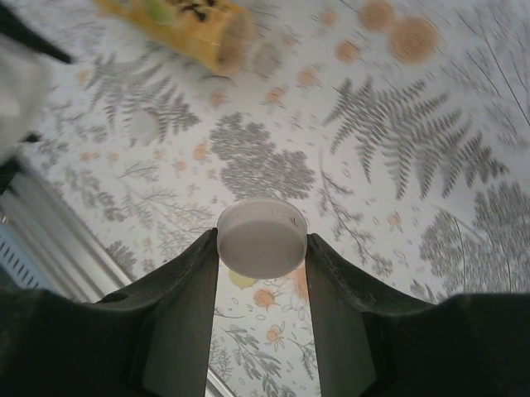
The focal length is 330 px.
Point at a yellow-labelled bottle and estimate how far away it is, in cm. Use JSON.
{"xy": [177, 21], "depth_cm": 28.3}
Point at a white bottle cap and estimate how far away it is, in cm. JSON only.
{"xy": [262, 231], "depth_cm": 13.4}
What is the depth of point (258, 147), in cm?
32.7
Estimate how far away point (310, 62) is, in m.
0.311
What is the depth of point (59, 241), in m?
0.404
